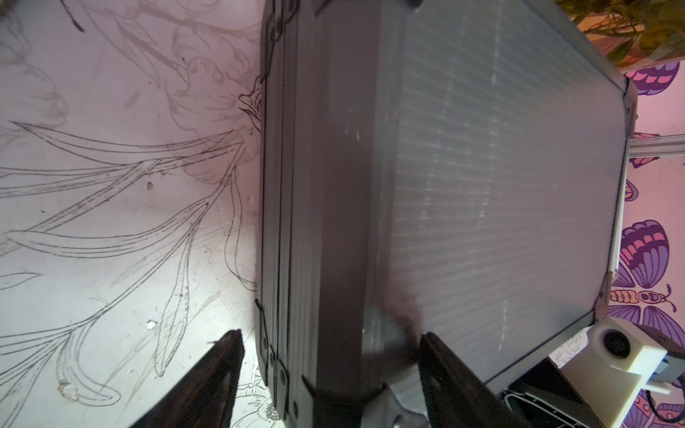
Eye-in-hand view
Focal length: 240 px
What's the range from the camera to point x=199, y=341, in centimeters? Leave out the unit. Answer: 14.6
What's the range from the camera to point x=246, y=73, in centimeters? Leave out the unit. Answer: 14.7
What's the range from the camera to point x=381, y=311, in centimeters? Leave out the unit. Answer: 8.4
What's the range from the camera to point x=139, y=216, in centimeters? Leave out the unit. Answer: 12.7
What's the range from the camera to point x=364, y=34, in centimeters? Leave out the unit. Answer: 7.1
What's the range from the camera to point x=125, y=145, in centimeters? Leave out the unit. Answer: 12.1
